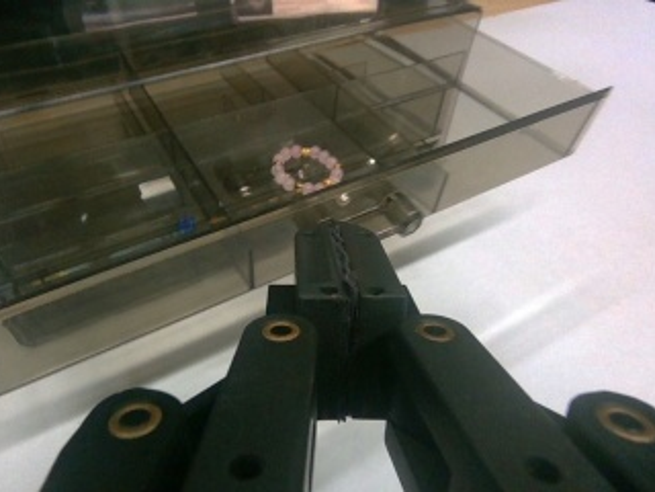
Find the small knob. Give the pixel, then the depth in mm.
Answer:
(404, 212), 135 mm

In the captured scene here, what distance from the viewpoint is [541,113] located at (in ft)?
0.523

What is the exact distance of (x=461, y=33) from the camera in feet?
0.690

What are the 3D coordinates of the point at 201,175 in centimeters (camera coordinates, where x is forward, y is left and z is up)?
(17.5, 5.1, 2.8)

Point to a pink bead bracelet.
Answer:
(306, 169)

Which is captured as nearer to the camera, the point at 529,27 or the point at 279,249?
the point at 279,249

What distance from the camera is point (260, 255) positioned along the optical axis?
11.1cm

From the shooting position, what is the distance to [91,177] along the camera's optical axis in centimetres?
15.5

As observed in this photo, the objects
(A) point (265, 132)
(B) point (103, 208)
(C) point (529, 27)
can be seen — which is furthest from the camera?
(C) point (529, 27)

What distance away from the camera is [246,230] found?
0.116 meters

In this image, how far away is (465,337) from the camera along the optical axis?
74mm

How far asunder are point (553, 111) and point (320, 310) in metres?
0.129

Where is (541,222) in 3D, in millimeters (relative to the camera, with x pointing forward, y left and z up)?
(268, -123, 14)

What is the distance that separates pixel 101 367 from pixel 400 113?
18.2cm

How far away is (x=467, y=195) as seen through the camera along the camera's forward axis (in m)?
0.169

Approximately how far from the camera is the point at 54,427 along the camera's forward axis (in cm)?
16.4

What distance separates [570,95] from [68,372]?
9.13 inches

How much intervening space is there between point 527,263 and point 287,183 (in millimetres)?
147

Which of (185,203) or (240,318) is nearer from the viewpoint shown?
(185,203)
